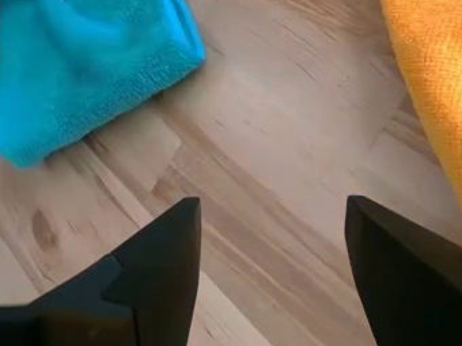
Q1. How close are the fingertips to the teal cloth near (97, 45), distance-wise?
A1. 7.2 in.

